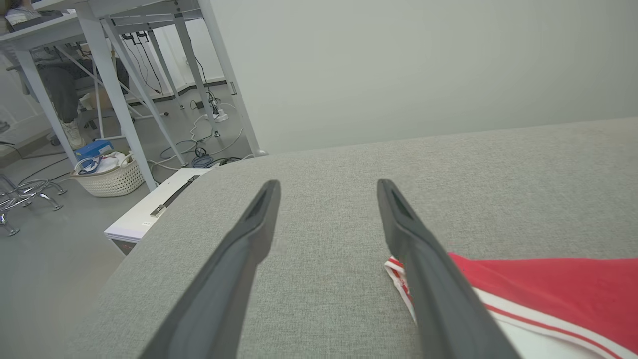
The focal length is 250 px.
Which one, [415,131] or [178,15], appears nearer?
[415,131]

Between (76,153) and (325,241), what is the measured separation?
1.66 m

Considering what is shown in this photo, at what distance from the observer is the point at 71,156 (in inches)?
52.79

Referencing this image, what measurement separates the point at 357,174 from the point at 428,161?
0.353 feet

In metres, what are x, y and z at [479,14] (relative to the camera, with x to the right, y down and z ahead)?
(0.345, -0.334, 0.501)

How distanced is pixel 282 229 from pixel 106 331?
20.4cm

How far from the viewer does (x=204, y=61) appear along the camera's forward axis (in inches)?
96.45

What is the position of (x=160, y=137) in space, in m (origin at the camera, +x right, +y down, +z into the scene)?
(-1.188, -0.248, 1.805)

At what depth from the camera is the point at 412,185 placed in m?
0.32

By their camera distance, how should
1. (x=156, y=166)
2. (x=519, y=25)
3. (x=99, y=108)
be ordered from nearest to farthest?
1. (x=519, y=25)
2. (x=156, y=166)
3. (x=99, y=108)

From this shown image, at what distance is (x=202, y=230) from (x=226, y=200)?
0.06 meters

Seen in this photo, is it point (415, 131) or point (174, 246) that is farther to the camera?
point (415, 131)

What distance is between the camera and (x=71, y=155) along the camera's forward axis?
133.5cm

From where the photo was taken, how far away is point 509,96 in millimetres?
593

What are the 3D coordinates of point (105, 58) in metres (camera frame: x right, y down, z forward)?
(-0.728, -0.386, 0.799)

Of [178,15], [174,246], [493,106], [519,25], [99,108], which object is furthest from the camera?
[99,108]

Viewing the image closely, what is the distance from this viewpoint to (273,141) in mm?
743

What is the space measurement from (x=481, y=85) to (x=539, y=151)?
32.1 cm

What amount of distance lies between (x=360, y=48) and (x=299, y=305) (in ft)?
1.80

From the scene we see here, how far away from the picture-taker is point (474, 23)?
513mm

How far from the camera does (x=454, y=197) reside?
0.936 feet

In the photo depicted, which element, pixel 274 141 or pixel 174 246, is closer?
pixel 174 246

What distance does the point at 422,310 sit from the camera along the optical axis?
65 millimetres
